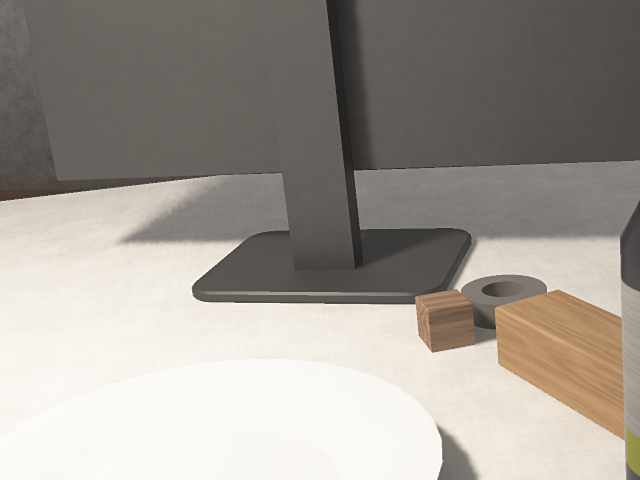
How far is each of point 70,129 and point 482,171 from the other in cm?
48.0

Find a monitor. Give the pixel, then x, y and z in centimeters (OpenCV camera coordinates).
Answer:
(333,114), at (1.1, -10.1, 80.4)

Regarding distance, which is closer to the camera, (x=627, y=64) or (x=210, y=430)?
(x=210, y=430)

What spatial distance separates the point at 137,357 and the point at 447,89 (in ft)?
1.049

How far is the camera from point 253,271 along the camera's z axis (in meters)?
0.868

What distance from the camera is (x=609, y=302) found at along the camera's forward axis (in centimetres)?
73.7

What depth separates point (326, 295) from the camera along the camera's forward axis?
79.6 centimetres

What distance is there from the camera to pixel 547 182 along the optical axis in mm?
1075

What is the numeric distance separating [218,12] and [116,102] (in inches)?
5.17

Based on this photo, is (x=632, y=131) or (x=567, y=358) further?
(x=632, y=131)

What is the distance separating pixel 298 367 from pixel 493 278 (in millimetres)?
199

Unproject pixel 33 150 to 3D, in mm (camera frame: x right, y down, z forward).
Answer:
(-1403, -438, 4879)

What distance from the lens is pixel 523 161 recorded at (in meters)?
0.795

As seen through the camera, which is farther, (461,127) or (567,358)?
(461,127)

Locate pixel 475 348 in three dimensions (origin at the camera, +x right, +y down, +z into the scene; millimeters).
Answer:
(107, 75, 686)

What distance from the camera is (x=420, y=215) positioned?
3.313ft

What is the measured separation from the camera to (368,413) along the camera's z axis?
0.578 meters

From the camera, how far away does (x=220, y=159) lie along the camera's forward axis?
87.8 cm
